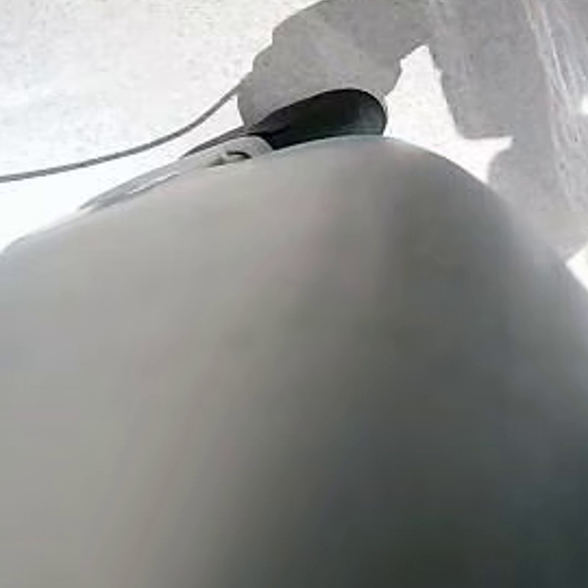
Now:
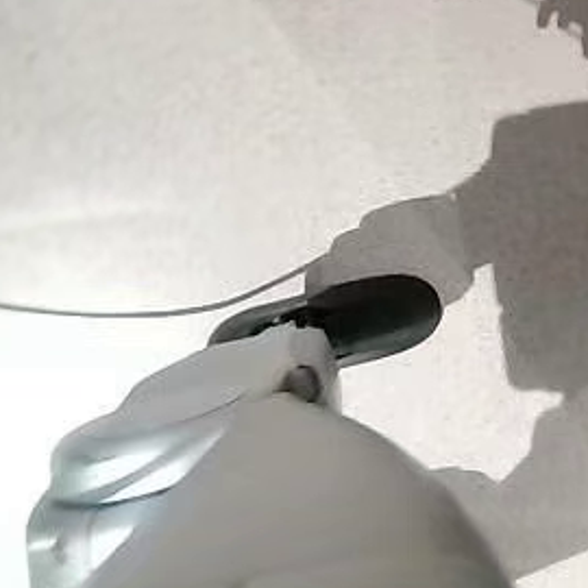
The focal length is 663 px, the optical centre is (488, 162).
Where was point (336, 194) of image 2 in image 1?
[248, 34]
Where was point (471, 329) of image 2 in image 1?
[417, 120]
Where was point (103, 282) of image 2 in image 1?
[47, 171]
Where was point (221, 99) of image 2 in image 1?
out of view
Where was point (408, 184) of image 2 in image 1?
[316, 6]
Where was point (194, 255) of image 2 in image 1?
[128, 126]
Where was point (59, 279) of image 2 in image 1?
[2, 180]
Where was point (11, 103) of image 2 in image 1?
out of view
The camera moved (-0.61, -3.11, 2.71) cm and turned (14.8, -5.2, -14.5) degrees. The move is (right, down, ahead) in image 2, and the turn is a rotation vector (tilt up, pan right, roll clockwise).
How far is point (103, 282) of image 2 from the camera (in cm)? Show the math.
In image 1: (47, 171)
Lens distortion: too large to triangulate
Depth by eye ≈ 58.2 cm
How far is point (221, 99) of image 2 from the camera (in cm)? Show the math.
In image 1: out of view, so can't triangulate
Depth by eye ≈ 63.1 cm
